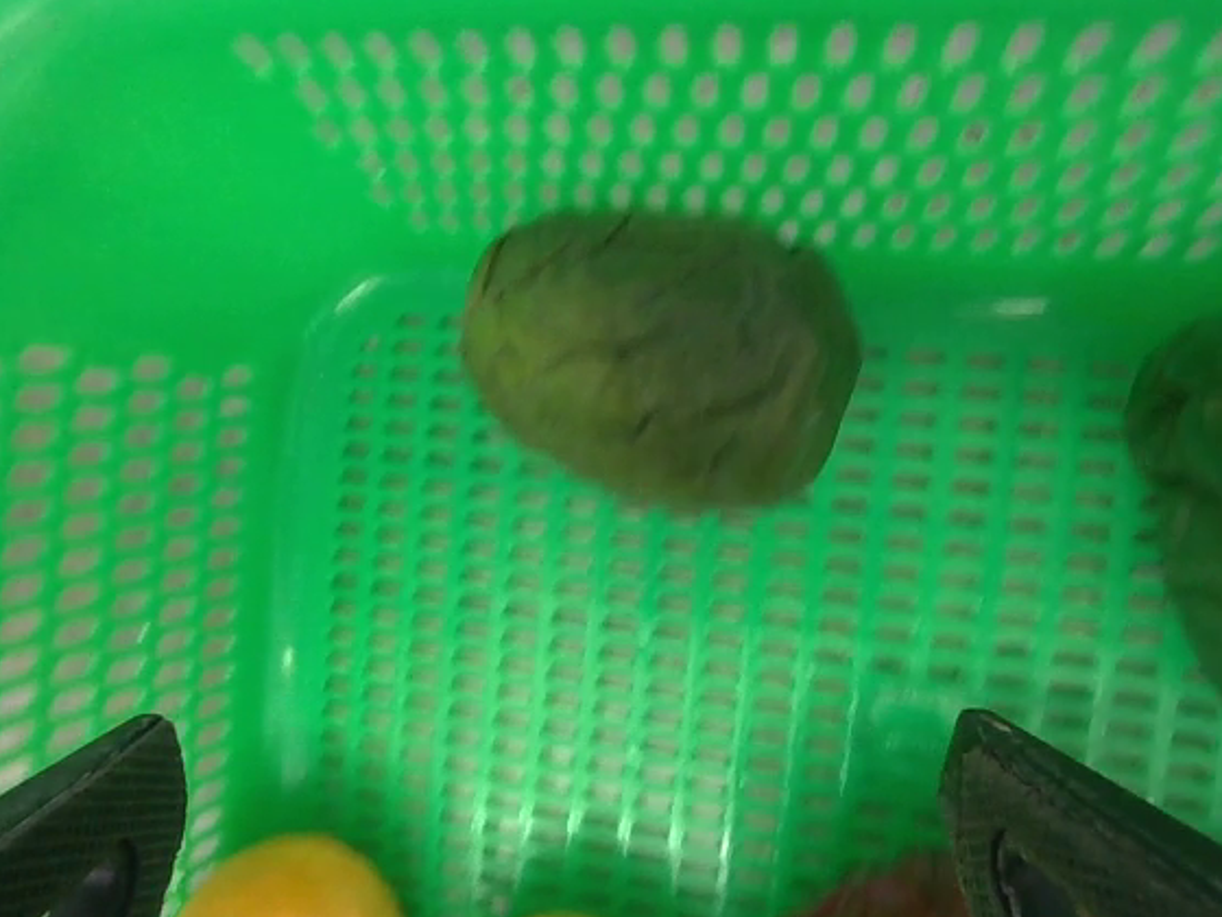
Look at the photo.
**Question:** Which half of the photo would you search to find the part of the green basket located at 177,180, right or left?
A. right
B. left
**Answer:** B

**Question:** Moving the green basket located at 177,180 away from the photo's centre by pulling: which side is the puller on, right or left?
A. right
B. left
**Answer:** B

